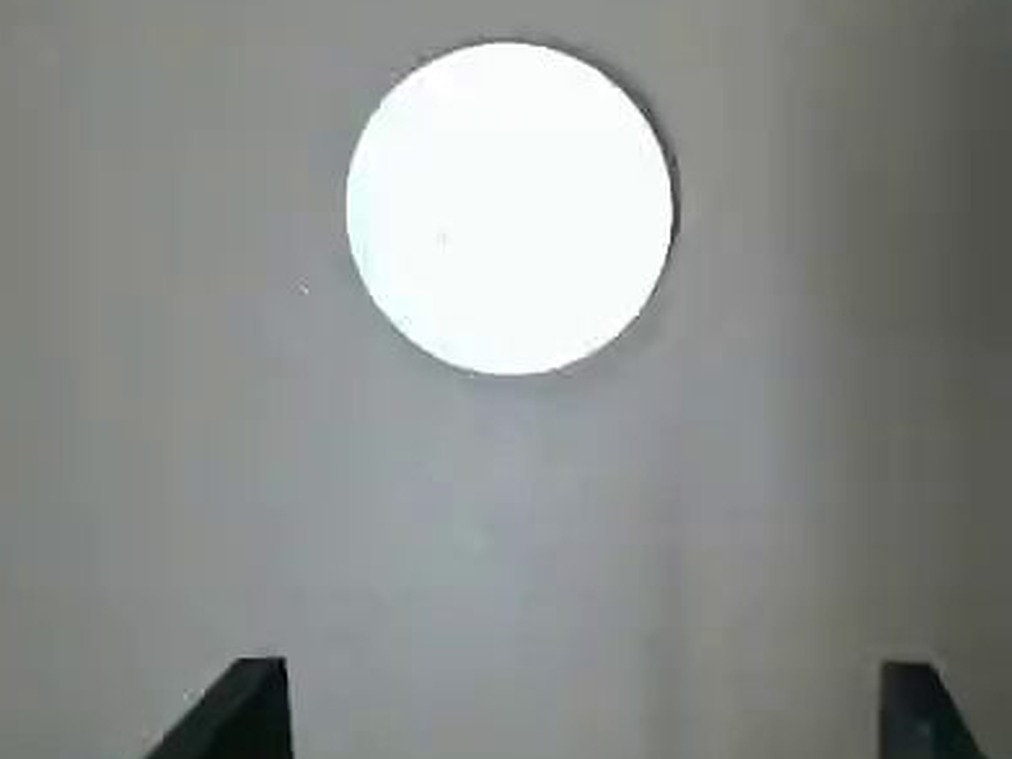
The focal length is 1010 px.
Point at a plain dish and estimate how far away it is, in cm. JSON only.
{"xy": [508, 205], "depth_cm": 58.1}
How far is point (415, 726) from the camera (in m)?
0.629
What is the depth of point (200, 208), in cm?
59.1
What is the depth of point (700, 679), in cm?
61.8
